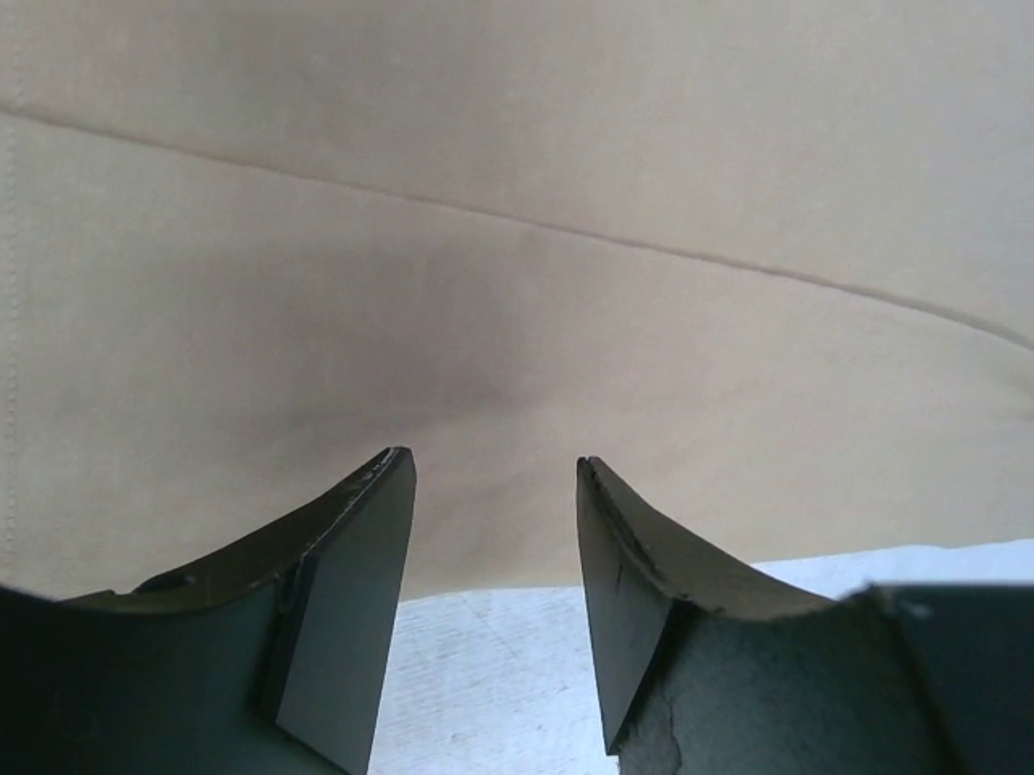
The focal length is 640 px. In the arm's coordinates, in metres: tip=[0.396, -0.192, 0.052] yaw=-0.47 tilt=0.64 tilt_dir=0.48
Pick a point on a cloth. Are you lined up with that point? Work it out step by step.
Cloth: at (517, 242)
Spot straight below the gripper: (444, 408)
Error right in the image ≈ 0.022 m
Error up in the image ≈ 0.046 m
Image right, in the arm's axes = (cos(yaw), sin(yaw)) = (cos(-0.47), sin(-0.47)) = (0.892, -0.453)
Image up, in the arm's axes = (-sin(yaw), cos(yaw)) = (0.453, 0.892)
Move = error right × image right + error up × image up = 0.022 × (0.892, -0.453) + 0.046 × (0.453, 0.892) = (0.040, 0.031) m
Goal = tip + move = (0.396, -0.192) + (0.040, 0.031) = (0.436, -0.161) m
Length of the move = √(0.040² + 0.031²) = 0.051 m
Lined up (within 0.02 m)? 0.051 ≥ 0.02, so no
